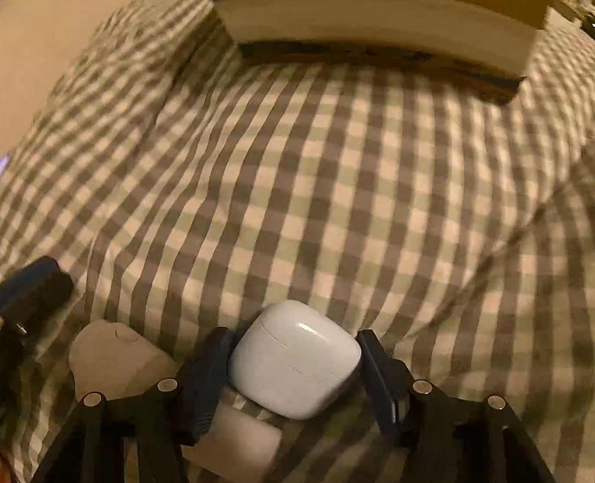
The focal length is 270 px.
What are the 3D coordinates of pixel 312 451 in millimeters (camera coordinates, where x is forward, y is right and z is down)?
(86, 7, 87)

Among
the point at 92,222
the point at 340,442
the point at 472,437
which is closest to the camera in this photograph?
the point at 472,437

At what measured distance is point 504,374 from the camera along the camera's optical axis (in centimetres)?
7.1

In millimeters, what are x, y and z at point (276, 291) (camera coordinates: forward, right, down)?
(110, -9, 21)

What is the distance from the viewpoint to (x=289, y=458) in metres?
0.087

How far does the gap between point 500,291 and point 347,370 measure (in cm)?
7.9

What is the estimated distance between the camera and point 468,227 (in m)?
0.113

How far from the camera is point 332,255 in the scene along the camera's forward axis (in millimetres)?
112

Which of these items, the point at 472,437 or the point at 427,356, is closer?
the point at 472,437

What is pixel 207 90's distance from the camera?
0.611 ft

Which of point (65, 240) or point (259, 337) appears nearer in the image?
point (259, 337)

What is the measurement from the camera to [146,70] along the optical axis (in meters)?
0.171

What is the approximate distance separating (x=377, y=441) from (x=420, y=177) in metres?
0.118

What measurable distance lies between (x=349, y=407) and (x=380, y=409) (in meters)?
0.028

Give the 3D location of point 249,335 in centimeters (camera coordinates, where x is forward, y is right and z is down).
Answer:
(9.9, -1.9, 3.6)

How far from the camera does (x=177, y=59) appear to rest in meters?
0.184

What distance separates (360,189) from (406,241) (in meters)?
0.031

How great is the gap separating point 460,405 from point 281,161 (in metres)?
0.125

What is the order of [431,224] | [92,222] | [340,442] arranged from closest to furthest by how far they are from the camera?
[340,442]
[431,224]
[92,222]

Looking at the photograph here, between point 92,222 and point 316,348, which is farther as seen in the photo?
point 92,222

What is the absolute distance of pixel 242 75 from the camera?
0.179 m

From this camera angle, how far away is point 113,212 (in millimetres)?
128

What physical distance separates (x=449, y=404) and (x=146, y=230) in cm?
15.5
